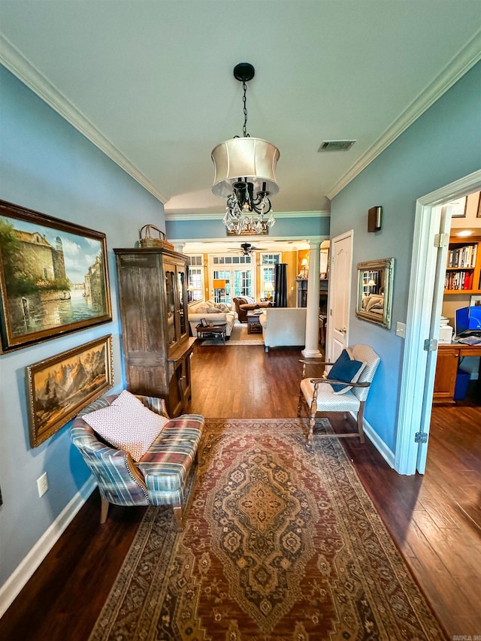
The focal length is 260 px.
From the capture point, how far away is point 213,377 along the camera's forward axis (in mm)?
4402

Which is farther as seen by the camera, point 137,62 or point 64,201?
point 64,201

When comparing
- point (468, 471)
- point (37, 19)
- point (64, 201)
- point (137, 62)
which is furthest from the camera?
point (468, 471)

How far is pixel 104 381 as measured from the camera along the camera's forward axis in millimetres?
2205

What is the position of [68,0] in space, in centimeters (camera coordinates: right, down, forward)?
(-75, -140, 113)

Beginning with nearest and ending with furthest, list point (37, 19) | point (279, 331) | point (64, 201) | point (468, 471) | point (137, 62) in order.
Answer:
point (37, 19) < point (137, 62) < point (64, 201) < point (468, 471) < point (279, 331)

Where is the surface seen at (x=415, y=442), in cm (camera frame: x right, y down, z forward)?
(144, 101, 214)

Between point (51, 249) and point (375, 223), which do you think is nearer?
point (51, 249)

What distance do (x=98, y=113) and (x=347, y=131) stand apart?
195 cm

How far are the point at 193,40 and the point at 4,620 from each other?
3.05 metres

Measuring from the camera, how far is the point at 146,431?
1980 mm

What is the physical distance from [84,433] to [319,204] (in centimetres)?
438

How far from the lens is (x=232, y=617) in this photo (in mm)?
1281

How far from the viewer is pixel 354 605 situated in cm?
132

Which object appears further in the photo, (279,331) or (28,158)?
(279,331)

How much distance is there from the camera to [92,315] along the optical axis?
2.05 meters

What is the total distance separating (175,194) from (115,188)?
1286 mm

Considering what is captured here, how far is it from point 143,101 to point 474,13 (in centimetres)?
185

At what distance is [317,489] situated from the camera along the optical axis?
204 centimetres

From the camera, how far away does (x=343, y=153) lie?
8.42 ft

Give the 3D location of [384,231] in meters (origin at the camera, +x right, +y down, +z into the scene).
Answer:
(1.33, -0.82, 2.41)

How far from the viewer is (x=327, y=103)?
1.83 metres

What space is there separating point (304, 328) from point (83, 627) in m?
5.35
